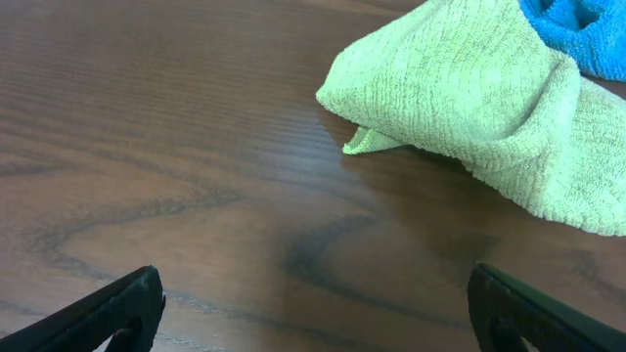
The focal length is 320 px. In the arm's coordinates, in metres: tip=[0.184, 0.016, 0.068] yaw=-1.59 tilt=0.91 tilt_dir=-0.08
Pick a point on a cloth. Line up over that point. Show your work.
Cloth: pixel (453, 84)
Where the gripper would land: (299, 311)
Error right in the picture ≈ 0.086 m
Error up in the picture ≈ 0.119 m
Picture right, in the arm's axes = (cos(yaw), sin(yaw)) = (cos(-1.59), sin(-1.59)) = (-0.019, -1.000)
Picture up, in the arm's axes = (-sin(yaw), cos(yaw)) = (1.000, -0.019)
Move = error right × picture right + error up × picture up = 0.086 × (-0.019, -1.000) + 0.119 × (1.000, -0.019) = (0.117, -0.088) m
Target = tip + move = (0.184, 0.016) + (0.117, -0.088) = (0.301, -0.072) m
Distance to move = √(0.117² + (-0.088)²) = 0.146 m
Lined up to begin with (within 0.02 m)? 0.146 ≥ 0.02, so no
